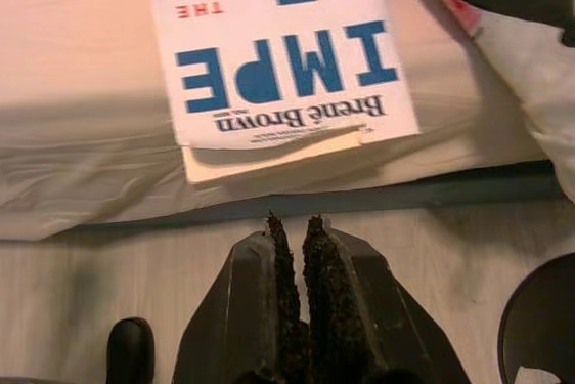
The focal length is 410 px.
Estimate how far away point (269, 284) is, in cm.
7.5
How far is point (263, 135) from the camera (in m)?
0.250
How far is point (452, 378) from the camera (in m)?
0.061
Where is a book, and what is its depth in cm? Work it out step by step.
Location: (278, 51)
Edge pixels: (161, 58), (395, 52)
Span in pixels = sqrt((395 - 161)^2 + (58 - 52)^2) = 234 px
True span ≈ 15.2 cm
Depth = focal length * true span / span in pixels = 410 * 15.2 / 234 = 26.6 cm
